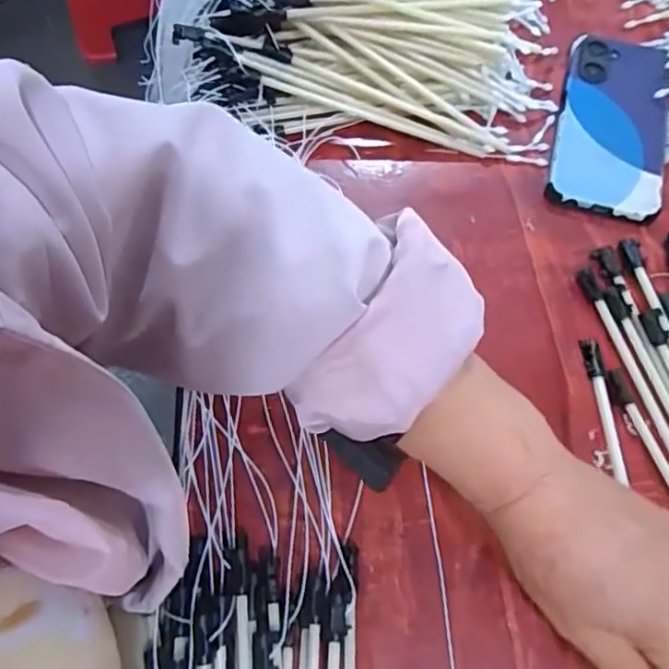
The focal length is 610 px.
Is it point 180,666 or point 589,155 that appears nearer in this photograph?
point 180,666

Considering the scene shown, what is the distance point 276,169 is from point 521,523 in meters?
0.19

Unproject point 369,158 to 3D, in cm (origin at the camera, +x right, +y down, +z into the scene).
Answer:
(2.7, -13.6, 46.7)

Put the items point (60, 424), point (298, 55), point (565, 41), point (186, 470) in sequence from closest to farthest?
point (60, 424) < point (186, 470) < point (298, 55) < point (565, 41)

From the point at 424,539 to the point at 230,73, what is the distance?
1.101ft

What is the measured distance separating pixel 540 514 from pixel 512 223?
0.24 meters

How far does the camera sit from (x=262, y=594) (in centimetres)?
35.2

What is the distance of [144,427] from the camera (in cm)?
20.5

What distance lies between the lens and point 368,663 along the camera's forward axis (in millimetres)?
349

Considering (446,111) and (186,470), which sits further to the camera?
(446,111)

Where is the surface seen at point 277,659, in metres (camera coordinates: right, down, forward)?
(-0.031, 0.168, 0.333)

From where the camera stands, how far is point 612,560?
26.5 cm

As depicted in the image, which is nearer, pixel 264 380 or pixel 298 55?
pixel 264 380

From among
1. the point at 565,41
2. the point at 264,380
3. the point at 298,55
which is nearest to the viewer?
the point at 264,380

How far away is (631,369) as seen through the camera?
414 mm

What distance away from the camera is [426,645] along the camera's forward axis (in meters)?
0.35

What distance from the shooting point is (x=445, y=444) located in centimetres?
28.4

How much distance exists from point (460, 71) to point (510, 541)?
0.34 m

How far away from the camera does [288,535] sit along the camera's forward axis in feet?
1.20

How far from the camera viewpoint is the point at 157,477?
0.723 ft

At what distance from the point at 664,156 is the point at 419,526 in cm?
33.0

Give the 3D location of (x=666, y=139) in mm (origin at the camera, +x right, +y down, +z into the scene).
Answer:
(250, -149, 472)

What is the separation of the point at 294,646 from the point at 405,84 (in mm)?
388
